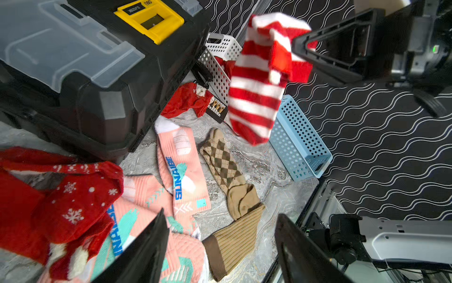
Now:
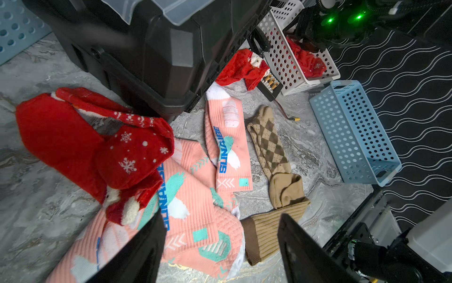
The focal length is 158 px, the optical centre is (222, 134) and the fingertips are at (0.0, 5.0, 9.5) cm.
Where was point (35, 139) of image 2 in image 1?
out of view
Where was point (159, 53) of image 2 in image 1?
[91, 112]
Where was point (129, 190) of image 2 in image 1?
[77, 241]
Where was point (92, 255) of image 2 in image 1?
out of view
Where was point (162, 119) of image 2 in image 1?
[108, 162]
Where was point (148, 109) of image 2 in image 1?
[92, 155]
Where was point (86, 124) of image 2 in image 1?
[22, 183]
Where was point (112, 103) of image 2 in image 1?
[52, 155]
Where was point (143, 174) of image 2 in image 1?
[92, 220]
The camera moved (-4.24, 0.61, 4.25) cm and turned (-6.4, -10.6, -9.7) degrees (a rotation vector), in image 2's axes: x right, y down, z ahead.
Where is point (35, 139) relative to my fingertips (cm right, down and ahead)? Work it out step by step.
In image 1: out of view, so can't triangulate
Estimated depth ≈ 19.0 cm
Right of the camera = (x − centre x) × depth ÷ focal length = (35 − 222) × 19.0 ÷ 158 = -22.5 cm
Down from the camera = (y − centre y) × depth ÷ focal length = (139 − 134) × 19.0 ÷ 158 = 0.6 cm
From the fingertips = (right, down, depth) − fingertips = (-22.5, 0.6, 19.0) − (0.0, 5.0, 9.5) = (-22.5, -4.4, 9.5) cm
Between the fingers? no
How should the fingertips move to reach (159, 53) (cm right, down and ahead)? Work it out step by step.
In image 1: (91, 112)
Lens distortion: small, but non-square pixels can throw off triangulation
Estimated depth ≈ 14.2 cm
Right of the camera ≈ -5.7 cm
Down from the camera ≈ -6.8 cm
From the fingertips = (right, down, depth) − fingertips = (-5.7, -6.8, 14.2) − (0.0, 5.0, 9.5) = (-5.7, -11.8, 4.7) cm
Between the fingers? no
